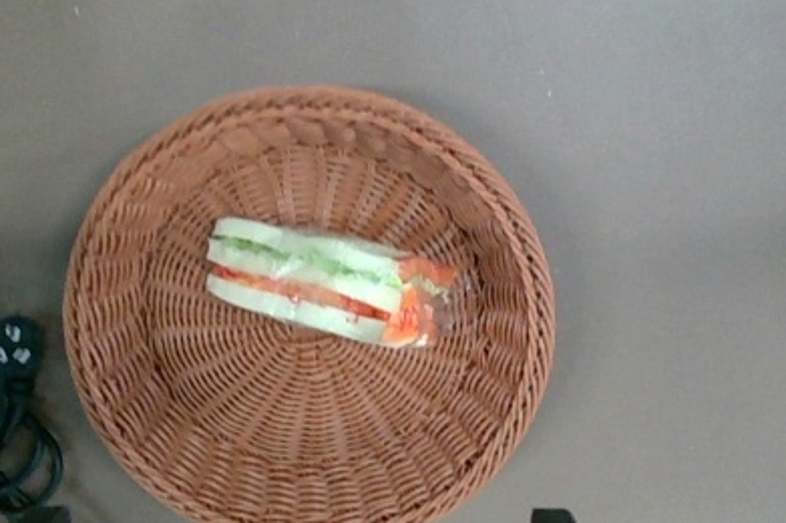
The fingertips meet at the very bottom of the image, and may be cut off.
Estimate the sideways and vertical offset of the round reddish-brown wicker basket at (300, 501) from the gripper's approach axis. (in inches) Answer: left: 1.2 inches, down: 6.4 inches
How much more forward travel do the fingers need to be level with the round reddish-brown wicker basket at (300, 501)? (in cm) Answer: 34.0 centimeters
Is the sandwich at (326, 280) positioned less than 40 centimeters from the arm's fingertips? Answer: yes
